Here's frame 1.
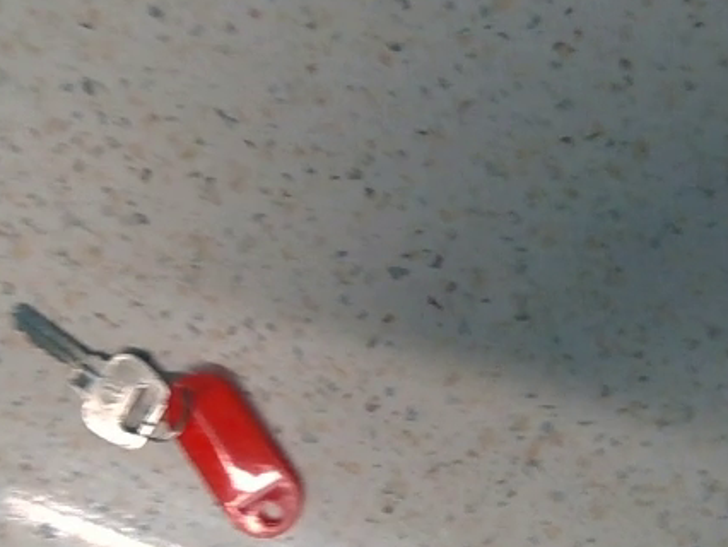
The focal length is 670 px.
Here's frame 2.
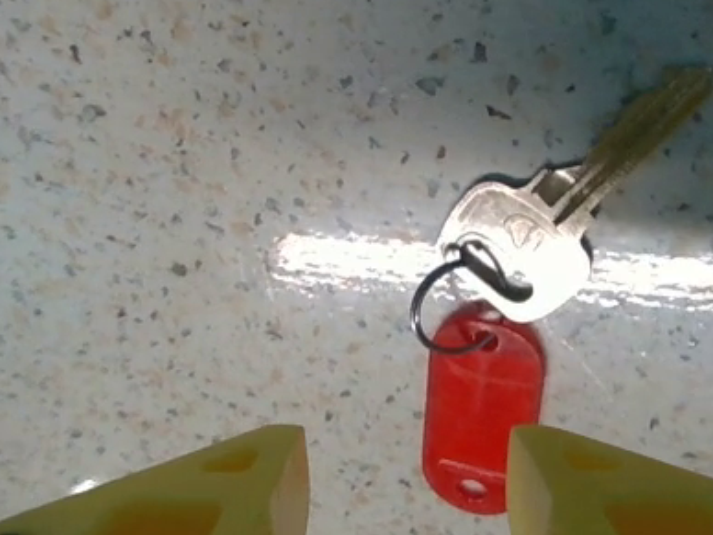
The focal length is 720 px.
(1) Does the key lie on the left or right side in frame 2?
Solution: right
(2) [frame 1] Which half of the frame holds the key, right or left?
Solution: left
